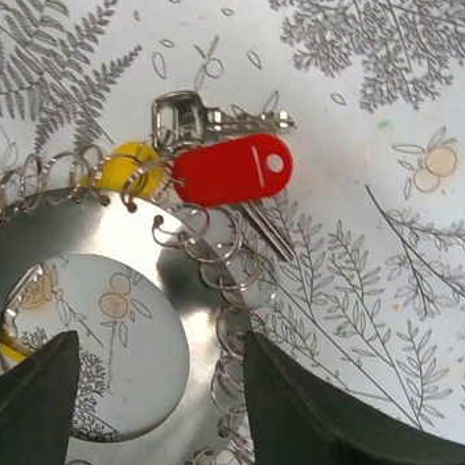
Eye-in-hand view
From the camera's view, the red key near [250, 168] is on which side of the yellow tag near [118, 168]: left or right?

right

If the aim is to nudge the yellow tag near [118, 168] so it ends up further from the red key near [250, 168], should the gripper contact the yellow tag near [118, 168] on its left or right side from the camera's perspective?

right

